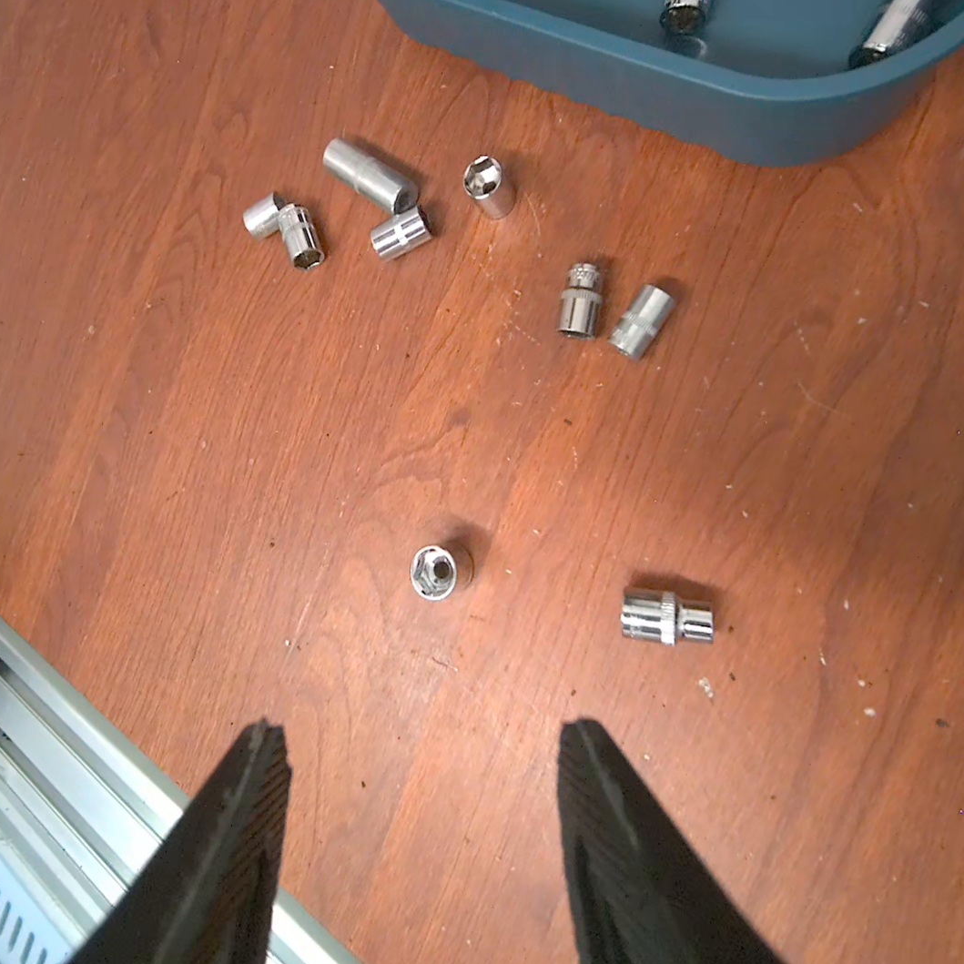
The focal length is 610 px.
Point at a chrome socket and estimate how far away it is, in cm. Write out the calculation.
Position in the image: (578, 313)
Opposite edges: (573, 338), (588, 263)
Size in the image = √((588 - 573)² + (338 - 263)²) = 76 px
Real size ≈ 2.7 cm
Distance = focal length × real size / size in the image = 610 × 2.7 / 76 = 21.7 cm
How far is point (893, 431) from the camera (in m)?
0.20
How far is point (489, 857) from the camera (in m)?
0.23
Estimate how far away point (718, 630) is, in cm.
21.0
